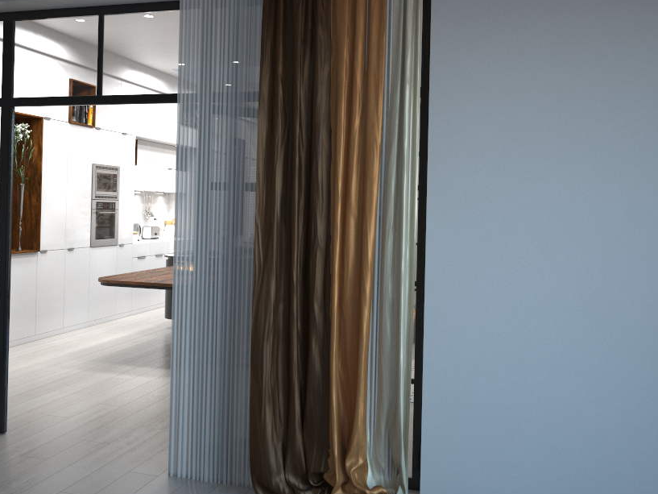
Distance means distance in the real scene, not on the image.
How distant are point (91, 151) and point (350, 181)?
224 inches

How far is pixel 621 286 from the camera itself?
11.1 feet

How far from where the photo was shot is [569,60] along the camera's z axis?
3.40 meters

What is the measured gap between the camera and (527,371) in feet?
11.6

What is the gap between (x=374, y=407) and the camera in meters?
3.66

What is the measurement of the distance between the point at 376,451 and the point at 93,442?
191 cm

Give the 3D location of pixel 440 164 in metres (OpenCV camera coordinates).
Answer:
(0.56, -0.41, 3.58)

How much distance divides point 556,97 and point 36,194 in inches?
231

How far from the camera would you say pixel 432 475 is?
366 cm

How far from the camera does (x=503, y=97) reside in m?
3.48

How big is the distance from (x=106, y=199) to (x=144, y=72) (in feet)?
15.9

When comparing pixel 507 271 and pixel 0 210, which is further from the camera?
pixel 0 210

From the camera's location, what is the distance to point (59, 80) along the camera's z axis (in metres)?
4.38

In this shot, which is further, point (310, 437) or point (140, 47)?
point (140, 47)

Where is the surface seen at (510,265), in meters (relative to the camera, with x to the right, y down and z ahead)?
(0.88, 0.09, 3.52)

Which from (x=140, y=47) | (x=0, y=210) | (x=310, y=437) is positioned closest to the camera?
(x=310, y=437)

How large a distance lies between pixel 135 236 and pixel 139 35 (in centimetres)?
569

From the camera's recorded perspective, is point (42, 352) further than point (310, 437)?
Yes

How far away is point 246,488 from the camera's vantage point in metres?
3.85

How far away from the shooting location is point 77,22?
14.2 feet

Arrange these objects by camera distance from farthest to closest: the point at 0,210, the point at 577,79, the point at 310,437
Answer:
1. the point at 0,210
2. the point at 310,437
3. the point at 577,79

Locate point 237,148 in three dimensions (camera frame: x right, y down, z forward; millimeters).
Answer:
(-493, -528, 3799)

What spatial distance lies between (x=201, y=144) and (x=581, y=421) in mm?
2366
